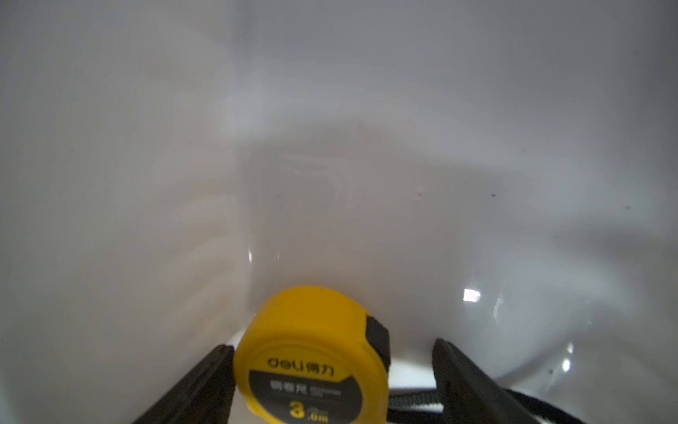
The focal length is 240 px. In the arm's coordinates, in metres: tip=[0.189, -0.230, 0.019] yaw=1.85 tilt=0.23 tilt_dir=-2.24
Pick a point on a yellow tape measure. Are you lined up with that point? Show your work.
Yellow tape measure: pixel (311, 337)
Where the gripper would land: (335, 355)
Offset right in the image: about -0.004 m
Offset up in the image: about 0.022 m
Image right, in the arm's axes = (cos(yaw), sin(yaw)) = (cos(1.85), sin(1.85)) = (-0.276, 0.961)
Image up, in the arm's axes = (-sin(yaw), cos(yaw)) = (-0.961, -0.276)
Move = offset right * image right + offset up * image up = -0.004 * (-0.276, 0.961) + 0.022 * (-0.961, -0.276) = (-0.020, -0.010) m
Goal = tip + move = (0.189, -0.230) + (-0.020, -0.010) = (0.169, -0.240) m
Distance to move = sqrt((-0.020)^2 + (-0.010)^2) = 0.022 m
Lined up (within 0.02 m)? 0.022 >= 0.02, so no
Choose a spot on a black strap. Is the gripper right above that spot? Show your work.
Black strap: pixel (411, 398)
Where the gripper would land: (335, 355)
Offset right in the image: about 0.033 m
Offset up in the image: about -0.024 m
Image right, in the arm's axes = (cos(yaw), sin(yaw)) = (cos(1.85), sin(1.85)) = (-0.276, 0.961)
Image up, in the arm's axes = (-sin(yaw), cos(yaw)) = (-0.961, -0.276)
Move = offset right * image right + offset up * image up = 0.033 * (-0.276, 0.961) + (-0.024) * (-0.961, -0.276) = (0.014, 0.038) m
Goal = tip + move = (0.189, -0.230) + (0.014, 0.038) = (0.203, -0.192) m
Distance to move = sqrt(0.014^2 + 0.038^2) = 0.040 m
Lined up (within 0.02 m)? 0.040 >= 0.02, so no
